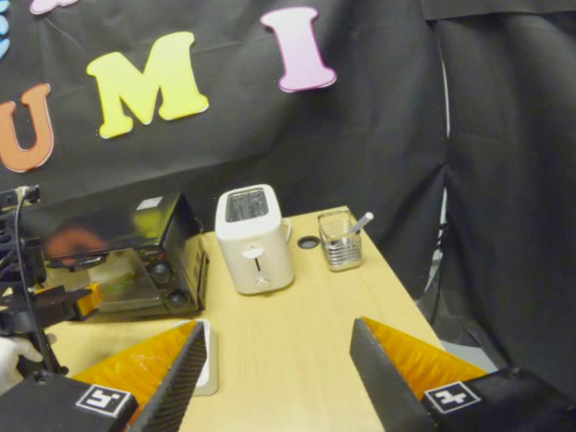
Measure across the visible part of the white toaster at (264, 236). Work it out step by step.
Actual size ≈ 12.0 cm
Edges: (220, 247), (289, 231)
Apparent size = √((289 - 220)² + (247 - 231)²) = 71 px
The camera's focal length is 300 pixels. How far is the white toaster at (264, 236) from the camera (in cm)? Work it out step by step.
Distance from the camera = focal length × actual size / apparent size = 300 × 12.0 / 71 = 50.7 cm
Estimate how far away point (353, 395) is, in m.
0.306
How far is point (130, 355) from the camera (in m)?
0.100
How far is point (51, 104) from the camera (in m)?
0.716
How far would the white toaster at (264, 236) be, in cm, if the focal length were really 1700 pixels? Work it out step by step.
Distance from the camera = focal length × actual size / apparent size = 1700 × 12.0 / 71 = 287.3 cm
